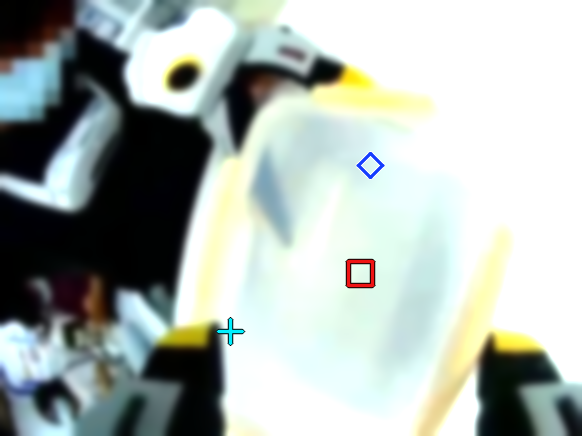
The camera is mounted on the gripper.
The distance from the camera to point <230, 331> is 23.9 centimeters.
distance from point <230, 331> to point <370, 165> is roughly 19.7 centimeters
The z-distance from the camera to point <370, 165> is 18.8 centimeters.
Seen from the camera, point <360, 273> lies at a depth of 17.9 centimeters.
